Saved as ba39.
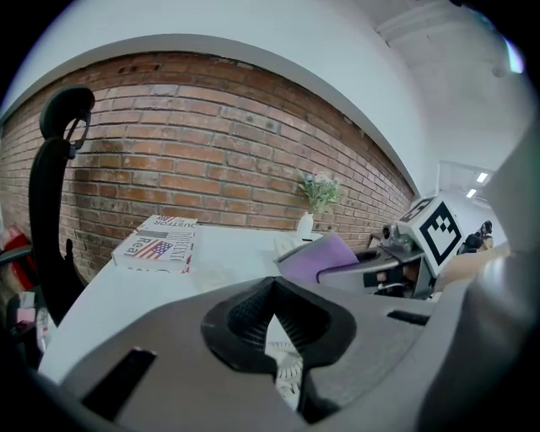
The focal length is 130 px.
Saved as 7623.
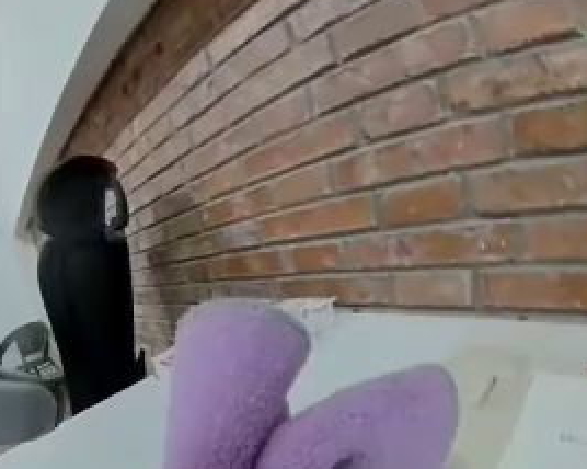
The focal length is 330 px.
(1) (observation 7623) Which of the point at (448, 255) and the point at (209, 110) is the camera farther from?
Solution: point at (209, 110)
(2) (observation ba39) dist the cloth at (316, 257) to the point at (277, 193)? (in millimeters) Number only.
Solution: 427
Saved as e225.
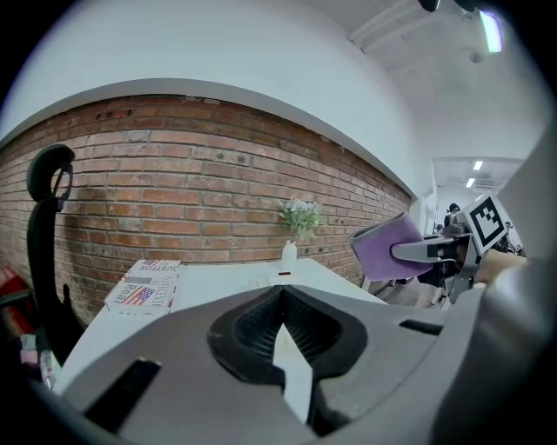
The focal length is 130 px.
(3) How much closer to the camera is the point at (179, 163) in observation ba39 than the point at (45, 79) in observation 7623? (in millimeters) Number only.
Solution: 462
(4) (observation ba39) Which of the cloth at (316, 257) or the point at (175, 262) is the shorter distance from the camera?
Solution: cloth at (316, 257)
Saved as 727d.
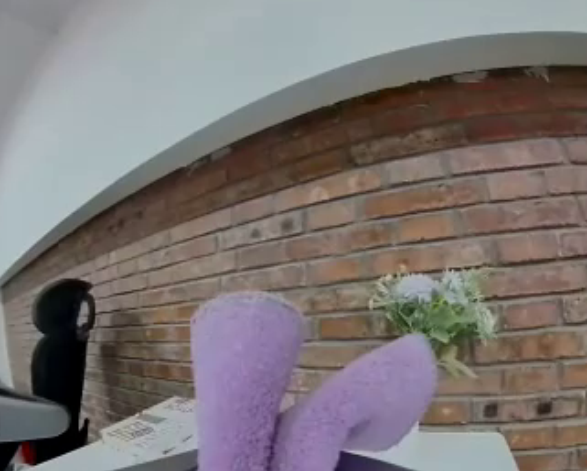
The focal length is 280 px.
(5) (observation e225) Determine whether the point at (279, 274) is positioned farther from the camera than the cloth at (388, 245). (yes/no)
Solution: yes
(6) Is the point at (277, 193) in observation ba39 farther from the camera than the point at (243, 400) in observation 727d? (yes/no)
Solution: yes
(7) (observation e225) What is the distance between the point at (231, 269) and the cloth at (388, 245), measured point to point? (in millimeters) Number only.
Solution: 518
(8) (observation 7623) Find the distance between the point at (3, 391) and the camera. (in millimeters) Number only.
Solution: 93
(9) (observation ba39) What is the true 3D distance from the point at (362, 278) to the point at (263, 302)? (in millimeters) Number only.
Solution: 115
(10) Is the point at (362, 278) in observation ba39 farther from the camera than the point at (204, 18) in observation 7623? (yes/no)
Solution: no
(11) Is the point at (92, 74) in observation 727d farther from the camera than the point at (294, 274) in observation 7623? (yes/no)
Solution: yes
